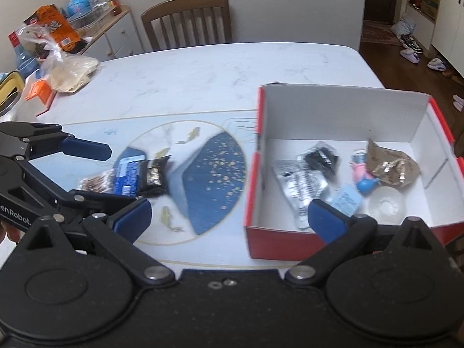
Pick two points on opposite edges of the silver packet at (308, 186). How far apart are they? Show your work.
Real size ≈ 5.9 cm
Edge pixels: (285, 197), (326, 179)
Size in the image = √((326 − 285)² + (197 − 179)²) = 45 px
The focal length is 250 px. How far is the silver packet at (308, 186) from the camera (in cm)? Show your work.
Distance from the camera = focal length × real size / size in the image = 250 × 5.9 / 45 = 32.8 cm
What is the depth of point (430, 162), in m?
0.274
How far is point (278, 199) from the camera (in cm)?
31.7
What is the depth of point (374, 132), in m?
0.342
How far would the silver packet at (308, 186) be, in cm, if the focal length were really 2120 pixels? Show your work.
Distance from the camera = focal length × real size / size in the image = 2120 × 5.9 / 45 = 278.0 cm
